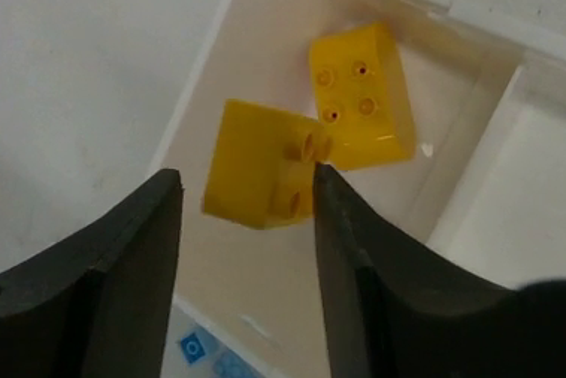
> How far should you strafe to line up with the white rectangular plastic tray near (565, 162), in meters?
0.129 right
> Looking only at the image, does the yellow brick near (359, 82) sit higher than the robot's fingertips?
yes
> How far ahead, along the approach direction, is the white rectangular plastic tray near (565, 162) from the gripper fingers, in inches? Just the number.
2.2
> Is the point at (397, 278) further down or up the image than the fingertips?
down
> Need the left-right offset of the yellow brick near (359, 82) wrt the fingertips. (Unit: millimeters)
44 right
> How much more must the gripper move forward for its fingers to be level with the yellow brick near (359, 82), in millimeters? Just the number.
85
